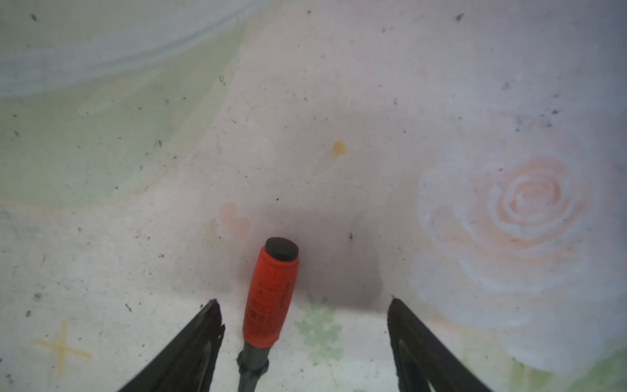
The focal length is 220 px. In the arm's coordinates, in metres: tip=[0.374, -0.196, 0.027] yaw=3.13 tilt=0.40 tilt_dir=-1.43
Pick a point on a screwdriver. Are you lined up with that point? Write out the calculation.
Screwdriver: pixel (271, 294)
Spot straight below the gripper: (307, 297)
Error right in the image: about -0.013 m
Error up in the image: about 0.011 m
Image right, in the arm's axes = (cos(yaw), sin(yaw)) = (cos(3.13), sin(3.13)) = (-1.000, 0.012)
Image up, in the arm's axes = (-sin(yaw), cos(yaw)) = (-0.012, -1.000)
Move = error right * image right + error up * image up = -0.013 * (-1.000, 0.012) + 0.011 * (-0.012, -1.000) = (0.013, -0.011) m
New position = tip + move = (0.374, -0.196) + (0.013, -0.011) = (0.387, -0.207) m
Distance to move = sqrt(0.013^2 + (-0.011)^2) = 0.017 m
Lined up (within 0.02 m)? 0.017 < 0.02, so yes
